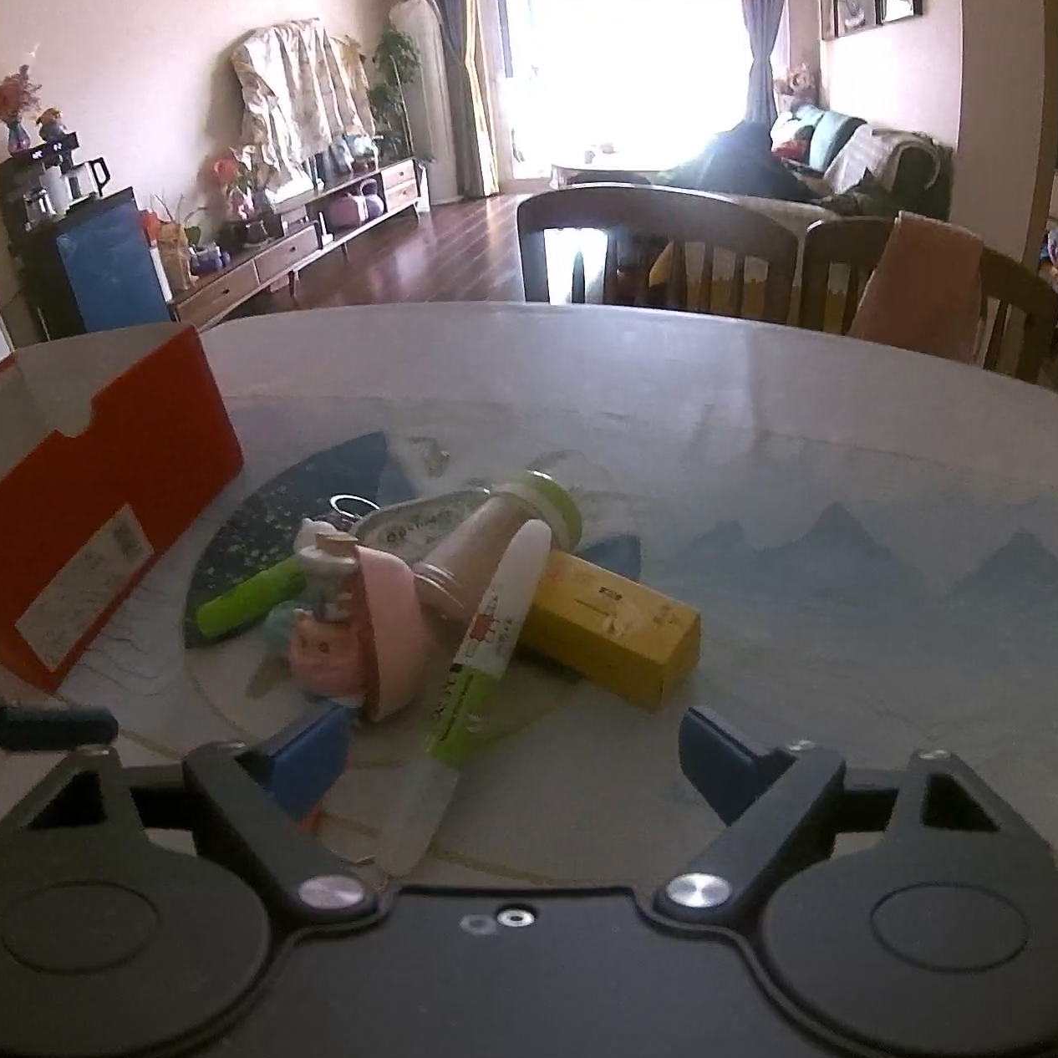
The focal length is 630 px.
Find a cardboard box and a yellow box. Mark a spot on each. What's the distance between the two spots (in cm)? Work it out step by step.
Cardboard box: at (63, 470), depth: about 25.4 cm
Yellow box: at (602, 625), depth: about 23.1 cm
Difference across the image: about 27.3 cm
Depth difference = 25.4 - 23.1 = 2.3 cm
Total distance = sqrt(difference across the image^2 + depth difference^2) = sqrt(27.3^2 + 2.3^2) = 27.4 cm
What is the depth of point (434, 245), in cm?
336.1
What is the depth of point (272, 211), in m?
2.62
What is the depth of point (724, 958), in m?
0.05
